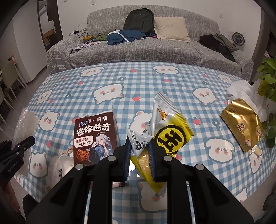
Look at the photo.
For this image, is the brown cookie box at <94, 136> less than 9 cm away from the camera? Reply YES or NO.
NO
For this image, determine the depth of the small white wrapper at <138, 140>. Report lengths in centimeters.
about 10.4 cm
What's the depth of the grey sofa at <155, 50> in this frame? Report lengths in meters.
about 0.756 m
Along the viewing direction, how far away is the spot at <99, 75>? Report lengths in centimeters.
about 39.3 cm
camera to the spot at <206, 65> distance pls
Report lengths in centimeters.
about 78.7 cm
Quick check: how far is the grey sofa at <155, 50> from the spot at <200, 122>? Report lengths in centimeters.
about 73.2 cm
